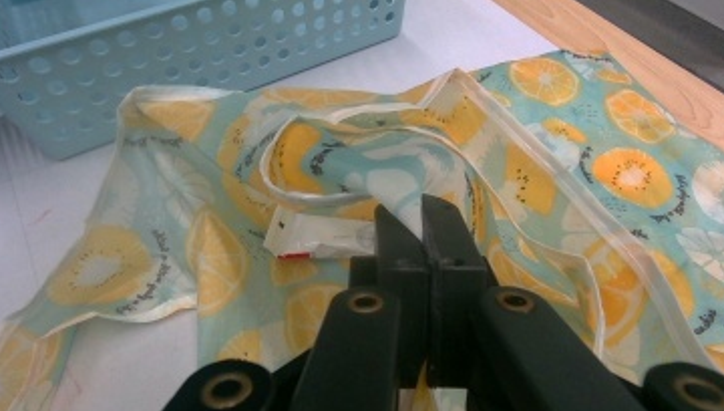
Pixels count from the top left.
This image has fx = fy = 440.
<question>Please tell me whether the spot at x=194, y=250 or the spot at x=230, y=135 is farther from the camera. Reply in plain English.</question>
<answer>The farther one is the spot at x=194, y=250.</answer>
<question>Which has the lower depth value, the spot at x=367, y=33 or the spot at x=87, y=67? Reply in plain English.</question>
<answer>The spot at x=87, y=67, it seems.</answer>
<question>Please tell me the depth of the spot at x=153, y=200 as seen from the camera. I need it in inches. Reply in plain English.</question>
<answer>Roughly 9.0 in.</answer>
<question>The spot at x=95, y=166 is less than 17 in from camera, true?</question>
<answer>yes</answer>
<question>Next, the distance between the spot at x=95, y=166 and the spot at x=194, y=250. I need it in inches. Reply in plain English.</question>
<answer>Just about 4.6 in.</answer>
